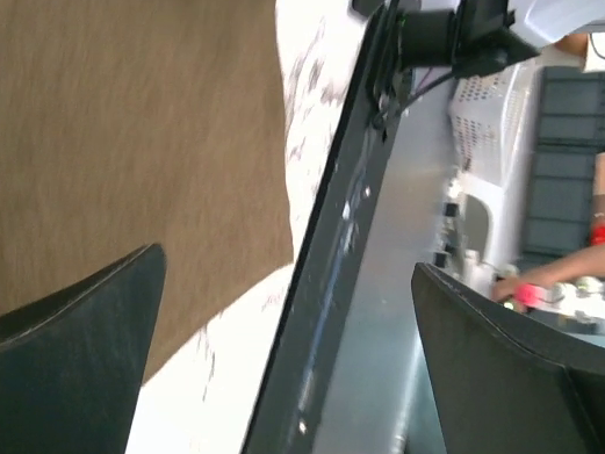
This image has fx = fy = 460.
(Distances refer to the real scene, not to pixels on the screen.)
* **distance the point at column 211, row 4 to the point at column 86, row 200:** 12.3 cm
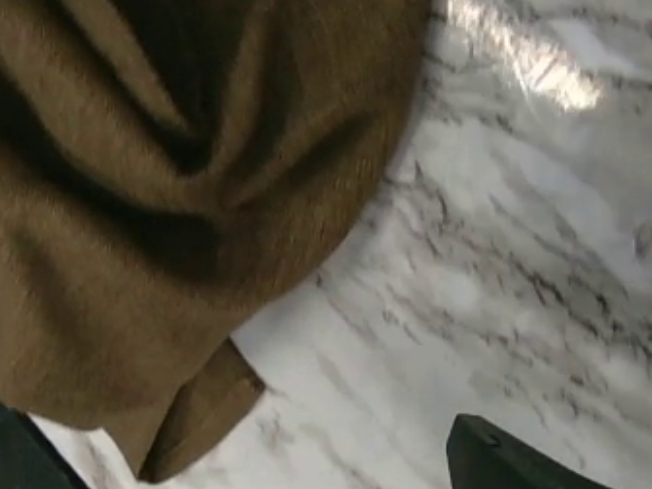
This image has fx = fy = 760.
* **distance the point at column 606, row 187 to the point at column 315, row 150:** 6.5 cm
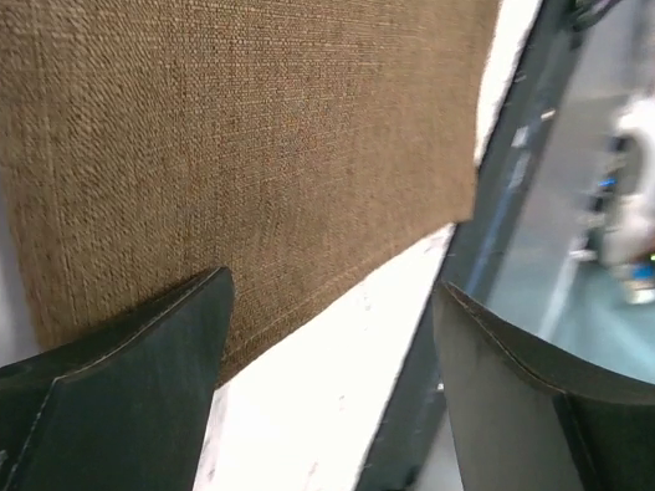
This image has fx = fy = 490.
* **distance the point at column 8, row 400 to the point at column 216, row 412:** 12.0 cm
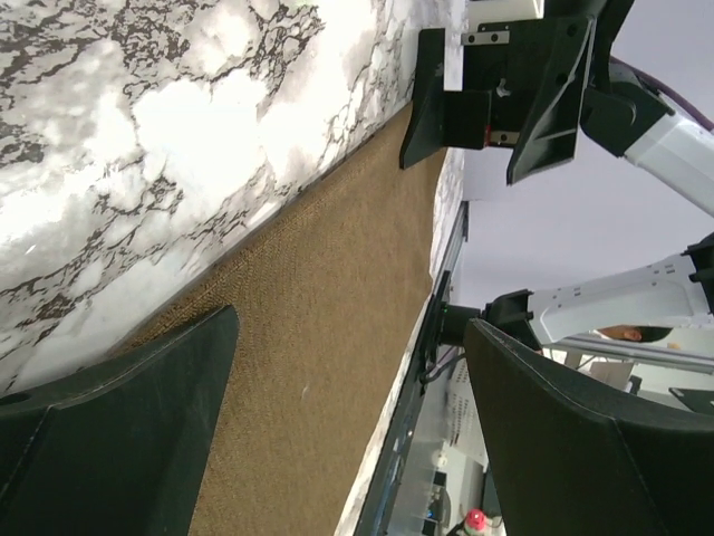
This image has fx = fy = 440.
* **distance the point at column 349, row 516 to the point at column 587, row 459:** 33.5 cm
